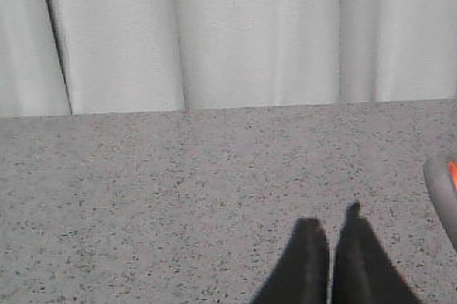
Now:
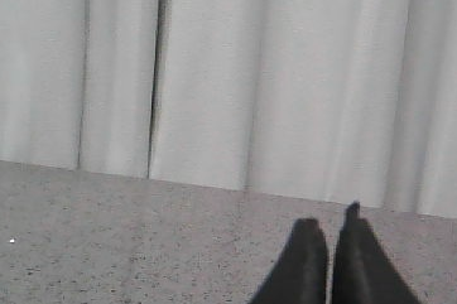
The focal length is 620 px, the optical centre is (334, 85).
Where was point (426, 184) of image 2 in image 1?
[382, 71]
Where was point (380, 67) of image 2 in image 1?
out of view
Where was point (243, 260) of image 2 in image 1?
[189, 210]
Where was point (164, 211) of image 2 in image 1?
[94, 158]
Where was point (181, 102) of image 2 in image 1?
[87, 27]
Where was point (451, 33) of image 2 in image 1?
out of view
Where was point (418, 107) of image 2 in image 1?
out of view
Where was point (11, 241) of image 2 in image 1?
out of view
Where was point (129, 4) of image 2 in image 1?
out of view
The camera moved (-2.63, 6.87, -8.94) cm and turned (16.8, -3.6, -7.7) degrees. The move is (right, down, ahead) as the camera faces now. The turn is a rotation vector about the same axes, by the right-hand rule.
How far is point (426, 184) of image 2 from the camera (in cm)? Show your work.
Same point in image 1: (382, 71)
Lens distortion: small
Corrected for the turn = (382, 71) rotated by (-16.8, 3.6, 7.7) degrees = (413, 267)
Disparity in y = 267 - 184 = 83 px
Pixels from centre = 267 - 85 = 182 px
Depth = (focal length × move down - pixels from centre × move ahead) / disparity = (620 × 6.87 - 182 × (-8.94)) / 83 = (4259.4 - (-1627.08)) / 83 = 5886.48 / 83 = 70.9 cm
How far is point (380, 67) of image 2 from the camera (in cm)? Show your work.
Same point in image 1: out of view, so can't triangulate
Estimated depth ≈ 66.5 cm
